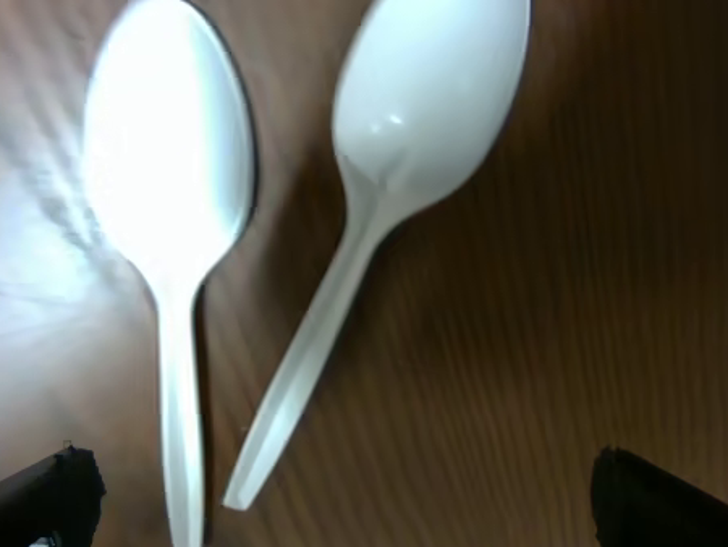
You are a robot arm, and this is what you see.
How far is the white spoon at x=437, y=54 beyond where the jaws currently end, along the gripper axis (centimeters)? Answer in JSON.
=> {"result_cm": 5.5}
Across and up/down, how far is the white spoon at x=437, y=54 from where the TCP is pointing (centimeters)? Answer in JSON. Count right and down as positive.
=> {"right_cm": 2.2, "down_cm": -6.9}
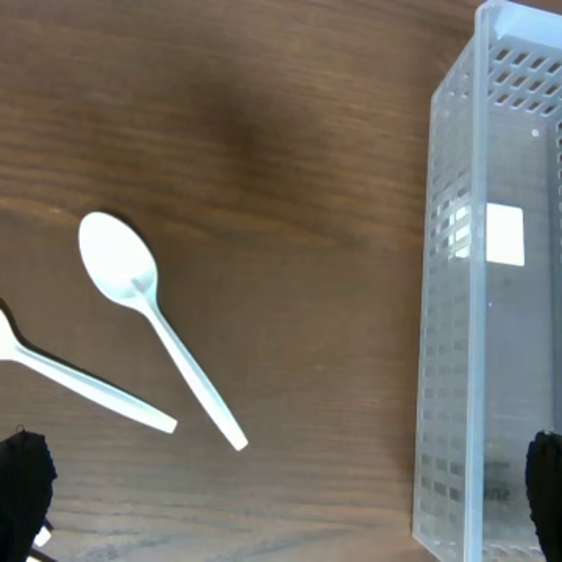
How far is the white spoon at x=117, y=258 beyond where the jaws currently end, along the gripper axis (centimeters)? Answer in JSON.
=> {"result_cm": 21.7}
